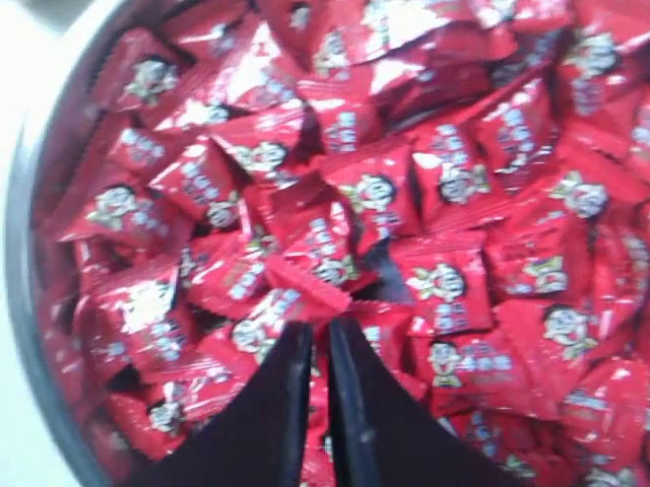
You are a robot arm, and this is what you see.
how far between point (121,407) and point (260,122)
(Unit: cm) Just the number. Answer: 10.8
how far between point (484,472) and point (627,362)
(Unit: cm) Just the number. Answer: 11.7
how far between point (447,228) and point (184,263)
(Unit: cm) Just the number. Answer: 9.0
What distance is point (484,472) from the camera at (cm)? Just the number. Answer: 6.2
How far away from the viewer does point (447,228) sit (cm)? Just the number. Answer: 16.1
